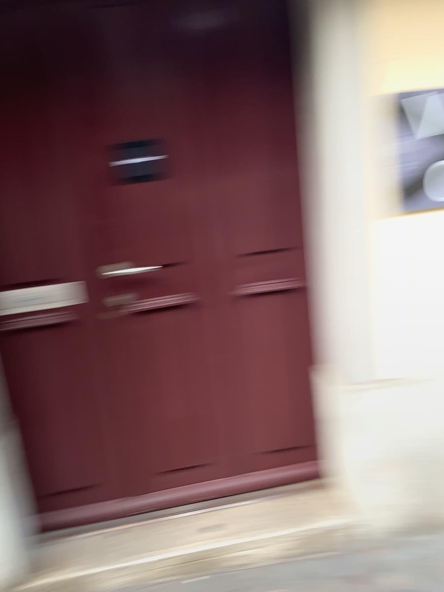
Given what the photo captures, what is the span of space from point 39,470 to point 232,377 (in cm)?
80

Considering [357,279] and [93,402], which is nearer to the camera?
[357,279]

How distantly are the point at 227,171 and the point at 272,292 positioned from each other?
479 millimetres

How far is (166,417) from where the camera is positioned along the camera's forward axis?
207 centimetres

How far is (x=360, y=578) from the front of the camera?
6.17ft

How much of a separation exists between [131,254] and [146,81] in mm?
588

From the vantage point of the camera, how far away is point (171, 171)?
1872mm

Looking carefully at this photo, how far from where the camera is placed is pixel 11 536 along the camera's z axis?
1.87m

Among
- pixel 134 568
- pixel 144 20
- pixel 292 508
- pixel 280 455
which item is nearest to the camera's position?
pixel 144 20

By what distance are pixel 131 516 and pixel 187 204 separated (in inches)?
47.7

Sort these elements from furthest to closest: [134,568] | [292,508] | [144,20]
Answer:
[292,508] > [134,568] > [144,20]

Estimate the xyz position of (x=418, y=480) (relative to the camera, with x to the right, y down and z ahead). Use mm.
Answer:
(737, 694, 2027)

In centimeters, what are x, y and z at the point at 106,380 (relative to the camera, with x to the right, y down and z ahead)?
(-43, 31, 199)

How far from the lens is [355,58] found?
171cm

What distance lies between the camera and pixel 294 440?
2.19 meters

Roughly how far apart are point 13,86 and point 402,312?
59.6 inches

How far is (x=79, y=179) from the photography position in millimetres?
1815

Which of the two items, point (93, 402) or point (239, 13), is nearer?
point (239, 13)

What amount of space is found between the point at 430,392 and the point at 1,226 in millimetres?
1621

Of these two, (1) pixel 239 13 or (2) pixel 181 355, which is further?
(2) pixel 181 355

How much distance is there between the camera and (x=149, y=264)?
1.93 metres

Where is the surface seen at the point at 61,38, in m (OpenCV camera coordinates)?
(-0.52, -0.83, 1.71)

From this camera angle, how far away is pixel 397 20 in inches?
67.2
